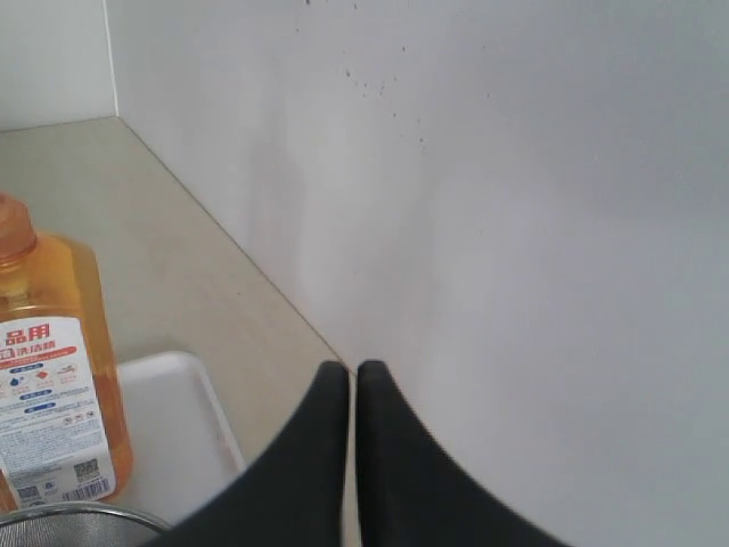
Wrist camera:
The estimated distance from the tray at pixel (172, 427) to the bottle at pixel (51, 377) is 7.3 inches.
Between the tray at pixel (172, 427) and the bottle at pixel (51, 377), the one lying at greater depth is the tray.
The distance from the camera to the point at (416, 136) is 15.3 inches.
